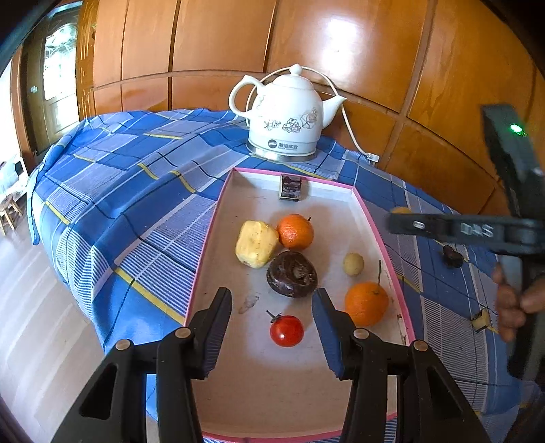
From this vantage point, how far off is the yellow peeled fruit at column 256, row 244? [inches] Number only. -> 8
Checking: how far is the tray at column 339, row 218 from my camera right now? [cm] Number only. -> 28
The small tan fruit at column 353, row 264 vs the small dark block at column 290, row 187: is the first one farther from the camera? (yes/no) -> no
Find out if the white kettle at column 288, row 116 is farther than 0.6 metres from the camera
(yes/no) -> no
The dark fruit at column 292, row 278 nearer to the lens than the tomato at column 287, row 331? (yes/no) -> no
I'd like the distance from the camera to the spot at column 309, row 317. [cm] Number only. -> 18
